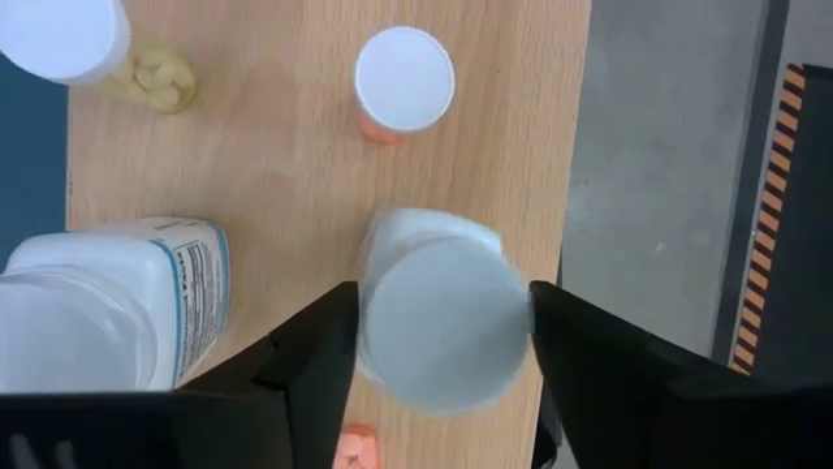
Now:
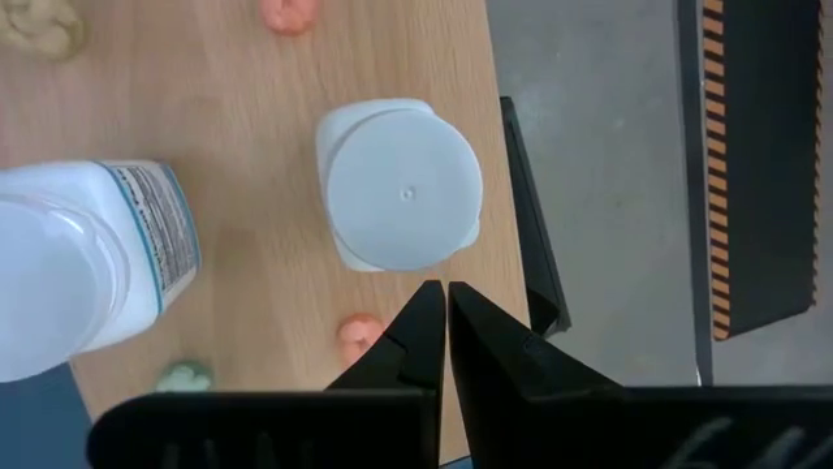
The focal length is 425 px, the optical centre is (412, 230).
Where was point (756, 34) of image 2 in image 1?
[823, 196]
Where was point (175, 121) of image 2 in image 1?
[245, 192]
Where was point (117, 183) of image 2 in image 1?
[173, 268]
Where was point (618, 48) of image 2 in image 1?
[679, 172]
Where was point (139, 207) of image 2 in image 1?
[185, 293]
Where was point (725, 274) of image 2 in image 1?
hidden
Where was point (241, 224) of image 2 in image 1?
[274, 303]
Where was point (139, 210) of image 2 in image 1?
[184, 296]
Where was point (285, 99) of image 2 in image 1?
[354, 198]
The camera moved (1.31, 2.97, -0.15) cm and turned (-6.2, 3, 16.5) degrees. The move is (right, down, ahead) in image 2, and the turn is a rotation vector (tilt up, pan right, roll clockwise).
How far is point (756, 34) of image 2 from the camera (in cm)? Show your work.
Match in image 1: (823, 196)
Lens distortion: small
With the camera's turn undone = (823, 196) rotated by (6.2, -3, -16.5) degrees = (761, 41)
Parallax in y = 41 - 34 = 7 px, too small to triangulate
Depth by eye: about 144.4 cm
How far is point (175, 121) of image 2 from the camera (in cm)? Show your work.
Match in image 1: (245, 192)
Lens distortion: small
With the camera's turn undone = (245, 192) rotated by (6.2, -3, -16.5) degrees = (206, 199)
Parallax in y = 199 - 121 = 78 px
Pixels from centre = 199 - 230 = -31 px
Depth = (focal length * move down - pixels from centre * move ahead) / parallax = (425 * 2.97 - (-31) * (-0.15)) / 78 = (1262.25 - 4.65) / 78 = 1257.6 / 78 = 16.1 cm
